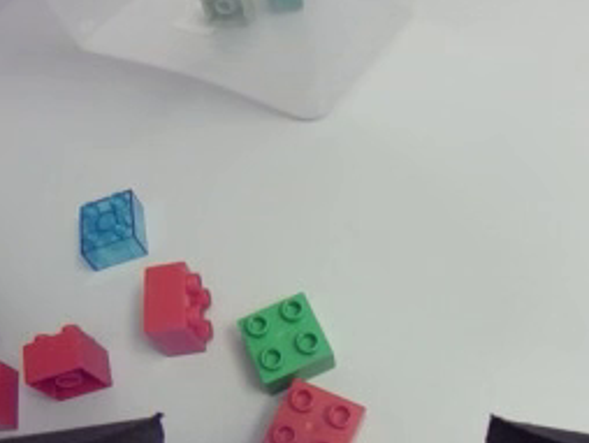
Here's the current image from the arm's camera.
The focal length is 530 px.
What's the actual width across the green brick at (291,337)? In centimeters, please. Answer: 3.3 cm
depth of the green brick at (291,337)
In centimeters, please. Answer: 21.9 cm
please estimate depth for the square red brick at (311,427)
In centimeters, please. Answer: 20.2 cm
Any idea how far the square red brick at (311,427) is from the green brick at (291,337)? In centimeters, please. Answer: 3.9 cm
